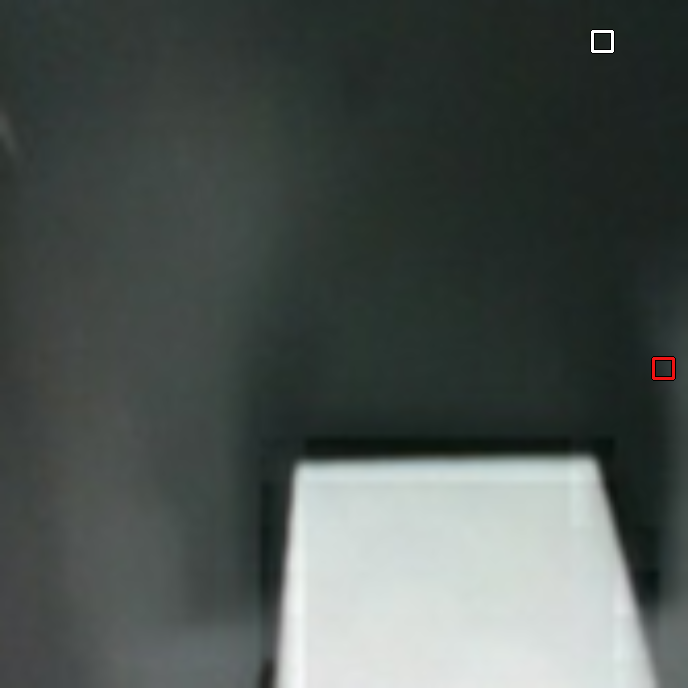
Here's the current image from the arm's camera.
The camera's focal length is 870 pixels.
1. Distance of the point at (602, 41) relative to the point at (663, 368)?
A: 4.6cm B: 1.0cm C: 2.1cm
C
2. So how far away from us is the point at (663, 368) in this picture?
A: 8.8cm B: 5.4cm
A
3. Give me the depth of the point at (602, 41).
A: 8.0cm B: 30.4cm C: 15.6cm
A
